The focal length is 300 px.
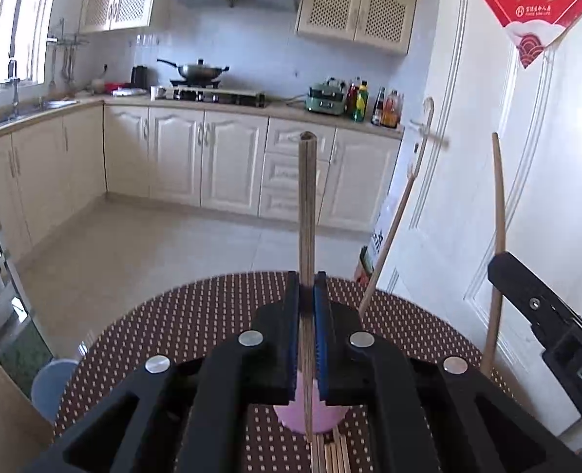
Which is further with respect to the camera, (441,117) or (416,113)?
(416,113)

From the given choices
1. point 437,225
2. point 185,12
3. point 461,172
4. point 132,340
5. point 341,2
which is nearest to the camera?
point 132,340

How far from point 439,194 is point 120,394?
71.1 cm

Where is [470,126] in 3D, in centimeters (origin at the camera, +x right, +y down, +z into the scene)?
(37.2, -22.1, 51.8)

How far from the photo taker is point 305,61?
1696 millimetres

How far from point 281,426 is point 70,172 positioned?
5.462 feet

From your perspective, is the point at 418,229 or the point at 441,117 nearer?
the point at 441,117

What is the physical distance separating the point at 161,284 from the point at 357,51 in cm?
173.8

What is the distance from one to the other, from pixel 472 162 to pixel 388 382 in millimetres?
596

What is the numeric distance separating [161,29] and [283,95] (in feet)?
3.296

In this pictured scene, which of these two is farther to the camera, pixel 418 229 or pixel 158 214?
pixel 158 214

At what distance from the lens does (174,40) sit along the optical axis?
1.611 metres

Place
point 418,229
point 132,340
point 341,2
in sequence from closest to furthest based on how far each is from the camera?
1. point 132,340
2. point 418,229
3. point 341,2

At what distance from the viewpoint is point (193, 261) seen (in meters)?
1.415

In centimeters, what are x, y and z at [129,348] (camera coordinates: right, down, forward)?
(-18.1, 12.9, 28.9)

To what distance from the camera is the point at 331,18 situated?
1.367 m

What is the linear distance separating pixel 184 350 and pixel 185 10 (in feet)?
6.877

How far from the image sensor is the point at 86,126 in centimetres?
133.9

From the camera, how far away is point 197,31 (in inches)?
62.57

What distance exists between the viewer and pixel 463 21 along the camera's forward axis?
476 mm

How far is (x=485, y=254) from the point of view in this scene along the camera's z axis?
0.474 m

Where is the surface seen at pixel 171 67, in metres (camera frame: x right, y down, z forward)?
(-0.829, -1.115, 1.697)

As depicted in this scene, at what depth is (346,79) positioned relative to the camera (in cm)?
173.9
